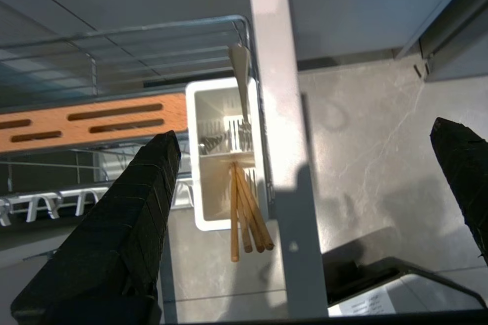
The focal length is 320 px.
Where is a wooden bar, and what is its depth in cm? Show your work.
Pixel: (77, 126)
Edge pixels: (74, 106), (78, 144)
Apparent span = sqrt((78 - 74)^2 + (144 - 106)^2) = 38 px
Actual span: about 4.2 cm
Depth = focal length * actual span / apparent span = 320 * 4.2 / 38 = 35.4 cm
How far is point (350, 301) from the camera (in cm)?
62.8
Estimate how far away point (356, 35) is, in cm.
69.9
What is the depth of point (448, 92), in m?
0.874
